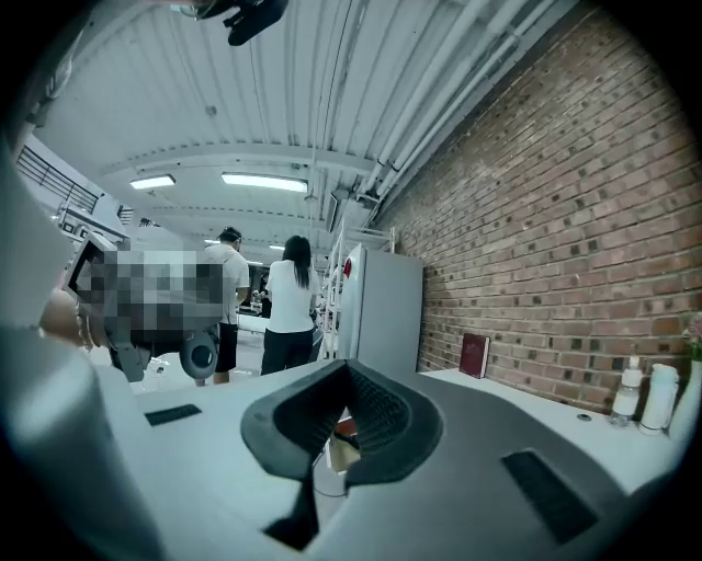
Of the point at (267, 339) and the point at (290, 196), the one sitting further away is the point at (290, 196).
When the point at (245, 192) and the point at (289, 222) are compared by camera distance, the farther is the point at (289, 222).
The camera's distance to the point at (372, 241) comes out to 2.00 m.
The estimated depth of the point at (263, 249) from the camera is 4.13 m.
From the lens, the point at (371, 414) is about 0.08 m away.
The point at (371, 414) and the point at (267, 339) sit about 1.26 m from each other.
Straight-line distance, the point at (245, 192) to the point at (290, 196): 0.94 m.
